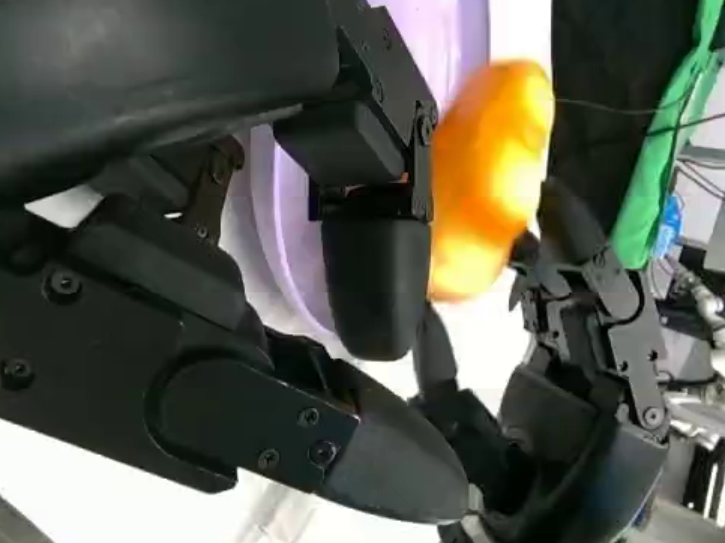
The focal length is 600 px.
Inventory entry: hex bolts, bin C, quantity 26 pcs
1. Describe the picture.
Black robotic hands are close to a blurry orange object beside a light purple plate on a white surface, with green material and cables in the background.
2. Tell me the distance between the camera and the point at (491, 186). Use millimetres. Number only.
213
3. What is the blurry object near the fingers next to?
The light purple plate.
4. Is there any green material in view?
Yes, there is green material on the right side.
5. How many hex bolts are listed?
The entry lists 26 pcs of hex bolts.
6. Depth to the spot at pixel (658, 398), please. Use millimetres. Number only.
197
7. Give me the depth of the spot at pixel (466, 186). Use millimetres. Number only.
215
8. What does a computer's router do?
Forwards data between networks.
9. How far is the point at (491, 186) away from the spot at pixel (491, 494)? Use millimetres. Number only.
112
